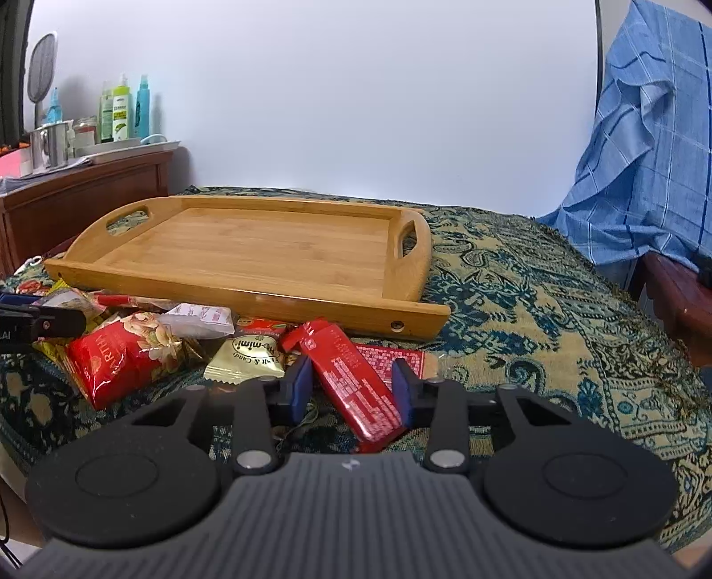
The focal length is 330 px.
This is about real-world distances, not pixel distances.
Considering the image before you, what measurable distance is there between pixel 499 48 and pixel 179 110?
793mm

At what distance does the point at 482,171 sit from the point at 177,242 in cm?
62.7

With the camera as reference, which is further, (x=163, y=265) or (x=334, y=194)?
(x=334, y=194)

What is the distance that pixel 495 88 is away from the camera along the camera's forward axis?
0.584 meters

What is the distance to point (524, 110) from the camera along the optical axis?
593mm

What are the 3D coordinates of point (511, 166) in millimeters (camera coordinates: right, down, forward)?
(355, -267, 655)

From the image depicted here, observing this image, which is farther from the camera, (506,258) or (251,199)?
(251,199)

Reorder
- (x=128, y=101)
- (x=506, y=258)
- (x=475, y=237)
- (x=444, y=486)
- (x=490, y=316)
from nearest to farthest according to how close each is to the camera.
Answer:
(x=444, y=486) → (x=490, y=316) → (x=506, y=258) → (x=475, y=237) → (x=128, y=101)

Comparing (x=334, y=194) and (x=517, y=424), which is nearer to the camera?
(x=517, y=424)

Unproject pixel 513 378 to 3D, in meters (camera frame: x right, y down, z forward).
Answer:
(0.101, 0.059, 0.187)

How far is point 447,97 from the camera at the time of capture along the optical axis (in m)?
0.612

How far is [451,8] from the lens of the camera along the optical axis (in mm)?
513

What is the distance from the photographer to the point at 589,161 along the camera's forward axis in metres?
0.595

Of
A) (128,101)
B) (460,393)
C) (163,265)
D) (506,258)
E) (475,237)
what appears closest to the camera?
(460,393)

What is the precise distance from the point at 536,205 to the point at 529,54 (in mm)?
363

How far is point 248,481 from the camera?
0.163 feet

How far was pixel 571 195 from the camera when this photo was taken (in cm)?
63.7

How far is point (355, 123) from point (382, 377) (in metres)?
0.638

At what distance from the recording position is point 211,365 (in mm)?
159

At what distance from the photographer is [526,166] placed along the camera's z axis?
0.649 metres

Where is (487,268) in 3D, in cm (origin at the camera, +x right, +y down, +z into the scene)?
(13.9, -1.8, 32.6)

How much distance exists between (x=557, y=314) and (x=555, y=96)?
614 mm

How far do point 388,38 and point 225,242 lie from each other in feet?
1.913
